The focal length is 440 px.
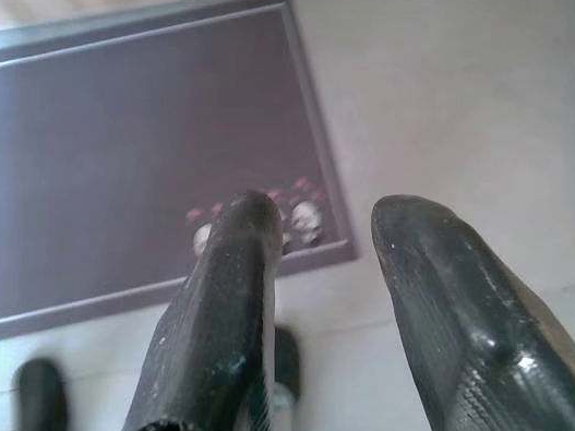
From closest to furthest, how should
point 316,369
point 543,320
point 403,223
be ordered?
point 543,320
point 403,223
point 316,369

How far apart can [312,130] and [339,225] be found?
0.498ft

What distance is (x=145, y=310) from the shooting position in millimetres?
621

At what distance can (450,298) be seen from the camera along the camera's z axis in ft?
0.208

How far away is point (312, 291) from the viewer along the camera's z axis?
624mm

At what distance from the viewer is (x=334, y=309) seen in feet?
2.024

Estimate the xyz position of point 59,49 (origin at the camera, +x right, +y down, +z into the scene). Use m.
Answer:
(-0.373, -0.271, 0.708)

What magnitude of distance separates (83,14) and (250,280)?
0.803 m

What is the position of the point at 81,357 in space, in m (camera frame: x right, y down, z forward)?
(-0.286, 0.196, 0.611)

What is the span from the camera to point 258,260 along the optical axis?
0.229 feet

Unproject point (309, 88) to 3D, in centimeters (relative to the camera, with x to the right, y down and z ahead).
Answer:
(3.4, -19.7, 68.5)

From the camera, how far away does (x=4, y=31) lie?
71.4 cm

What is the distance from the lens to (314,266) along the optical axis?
0.633 meters

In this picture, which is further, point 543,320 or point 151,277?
point 151,277

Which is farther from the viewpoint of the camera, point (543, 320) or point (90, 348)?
point (90, 348)

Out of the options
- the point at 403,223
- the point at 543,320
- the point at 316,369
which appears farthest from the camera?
the point at 316,369

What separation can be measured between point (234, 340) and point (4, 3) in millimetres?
801

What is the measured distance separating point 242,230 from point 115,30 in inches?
29.74

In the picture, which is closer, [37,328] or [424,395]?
[424,395]

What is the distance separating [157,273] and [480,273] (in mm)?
613

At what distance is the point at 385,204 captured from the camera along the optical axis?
0.297ft

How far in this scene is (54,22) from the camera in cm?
71.5
